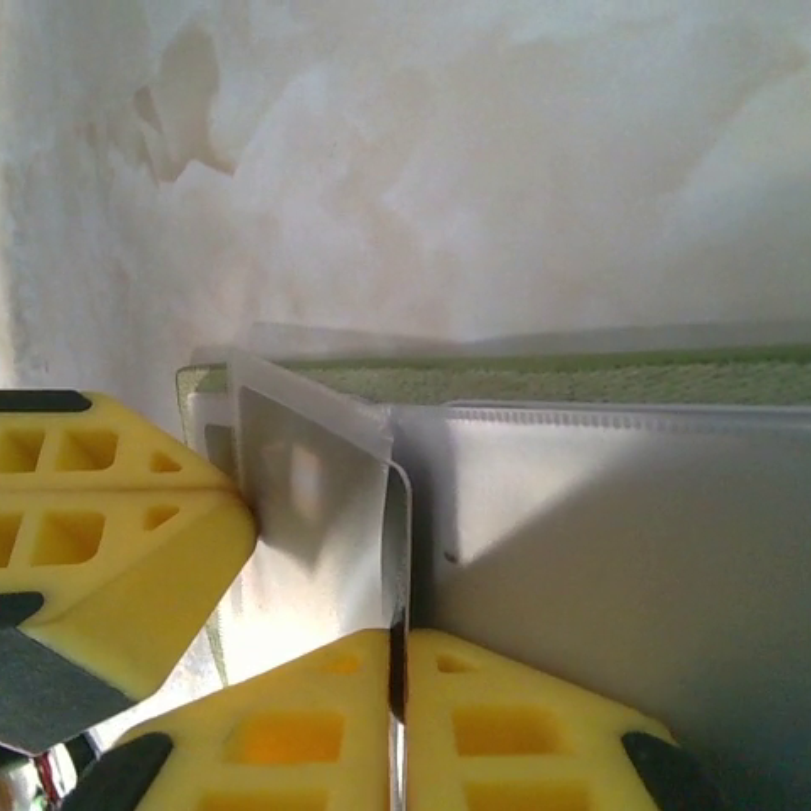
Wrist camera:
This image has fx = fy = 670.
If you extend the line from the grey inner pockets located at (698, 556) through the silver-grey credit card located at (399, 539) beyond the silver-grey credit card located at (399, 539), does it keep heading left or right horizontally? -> left
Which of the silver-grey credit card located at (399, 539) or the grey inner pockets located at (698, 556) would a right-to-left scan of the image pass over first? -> the grey inner pockets
